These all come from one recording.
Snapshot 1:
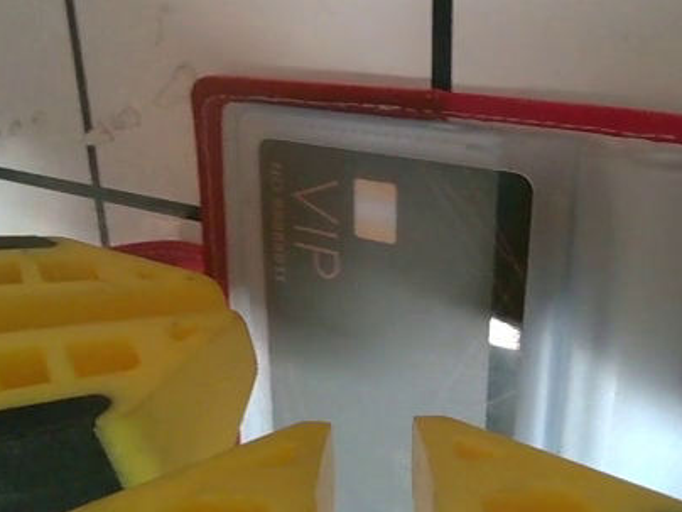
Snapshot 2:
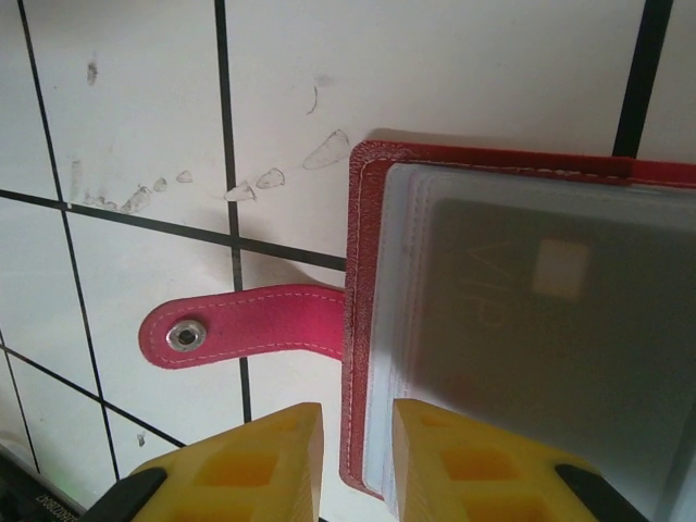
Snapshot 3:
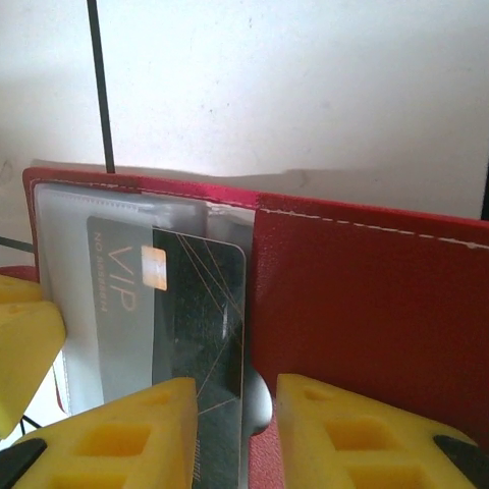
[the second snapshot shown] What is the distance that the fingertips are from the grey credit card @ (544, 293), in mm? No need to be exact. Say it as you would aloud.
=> forty-seven millimetres
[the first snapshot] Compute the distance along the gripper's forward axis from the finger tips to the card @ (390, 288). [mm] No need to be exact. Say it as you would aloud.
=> thirty-four millimetres
